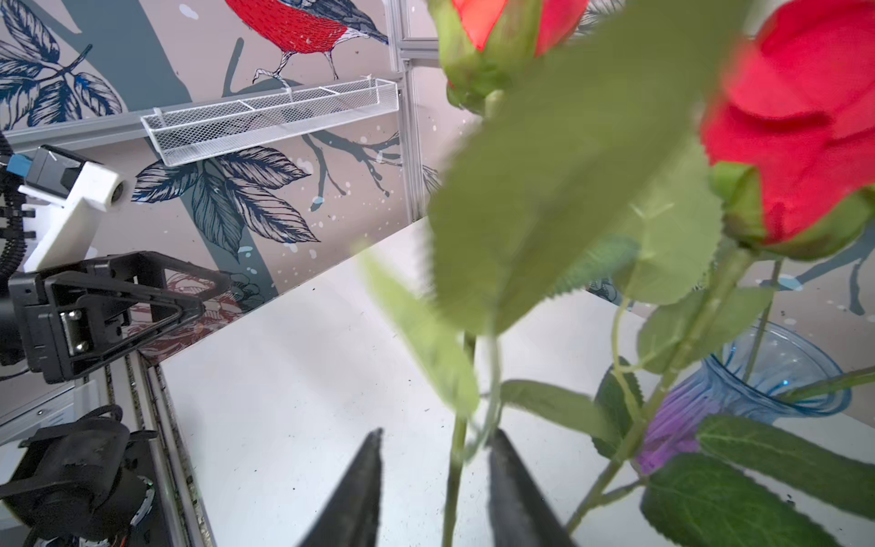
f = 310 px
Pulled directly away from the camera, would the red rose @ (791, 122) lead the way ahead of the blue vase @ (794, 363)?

no

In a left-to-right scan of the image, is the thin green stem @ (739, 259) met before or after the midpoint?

after

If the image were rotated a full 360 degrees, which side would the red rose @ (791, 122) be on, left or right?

right

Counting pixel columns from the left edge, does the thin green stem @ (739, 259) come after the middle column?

yes

